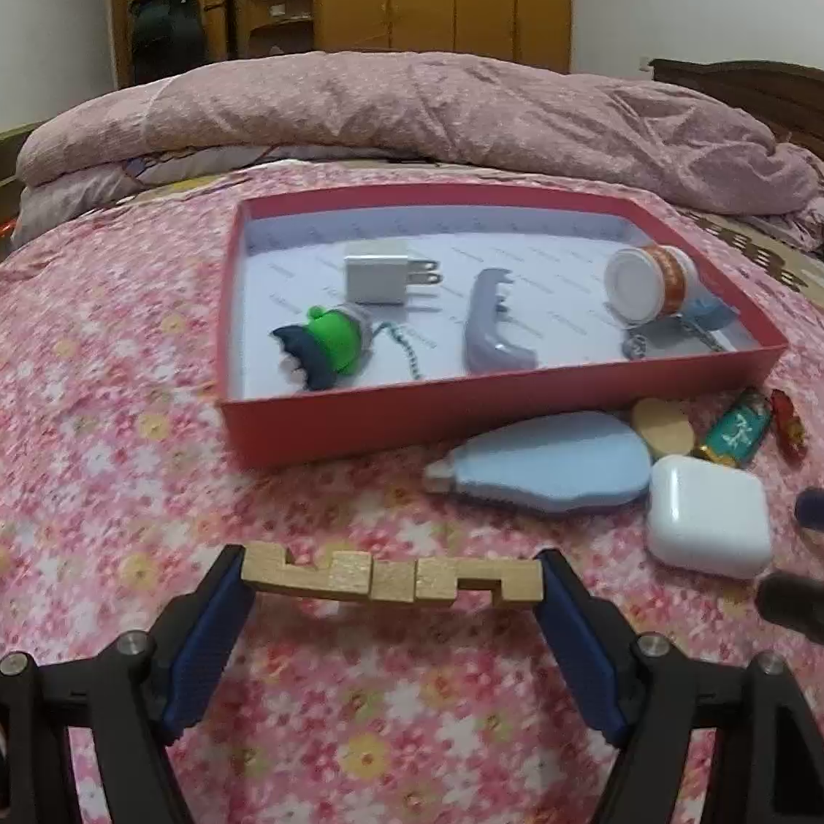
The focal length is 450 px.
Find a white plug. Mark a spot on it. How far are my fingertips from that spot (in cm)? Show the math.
Where the fingertips would meet: at (388, 550), depth ~ 13.1 cm
White plug: at (378, 279), depth ~ 19.2 cm
Forward = object depth - fingertip depth = 19.2 - 13.1 = 6.1 cm
Right of the fingertips ~ -0.4 cm
Down from the fingertips ~ -10.4 cm
Straight-line distance = sqrt(forward**2 + right**2 + down**2) = sqrt(6.1**2 + (-0.4)**2 + (-10.4)**2) = 12.1 cm
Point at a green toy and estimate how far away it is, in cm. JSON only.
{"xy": [327, 345], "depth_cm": 15.9}
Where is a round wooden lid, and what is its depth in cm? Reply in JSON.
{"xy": [663, 425], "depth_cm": 15.4}
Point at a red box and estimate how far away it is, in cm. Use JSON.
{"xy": [481, 410], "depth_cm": 14.3}
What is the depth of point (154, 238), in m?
0.312
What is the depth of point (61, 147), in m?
0.479
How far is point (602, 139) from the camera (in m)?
0.540
